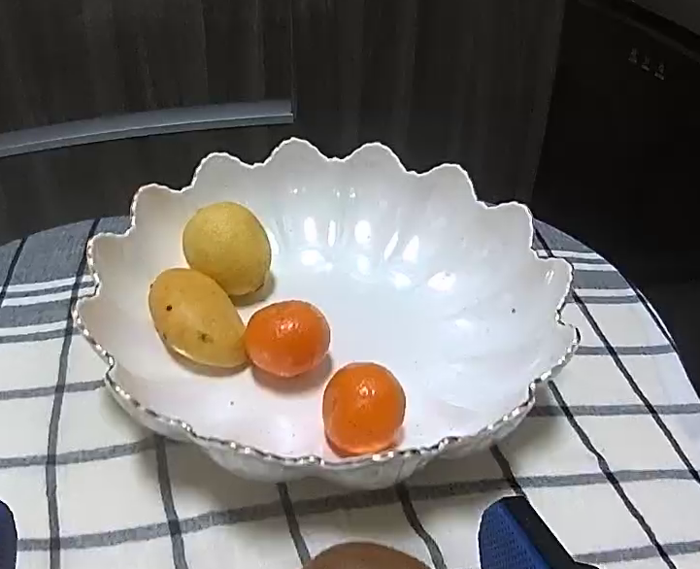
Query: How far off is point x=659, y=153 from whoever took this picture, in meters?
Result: 0.655 meters
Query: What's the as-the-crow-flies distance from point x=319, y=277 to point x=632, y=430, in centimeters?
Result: 23.7 centimeters
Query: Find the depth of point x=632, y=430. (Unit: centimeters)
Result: 33.6 centimeters
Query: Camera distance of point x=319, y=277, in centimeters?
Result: 42.3 centimeters
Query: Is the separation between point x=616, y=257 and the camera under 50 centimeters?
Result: no
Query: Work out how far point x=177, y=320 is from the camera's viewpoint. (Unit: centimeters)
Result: 32.7 centimeters
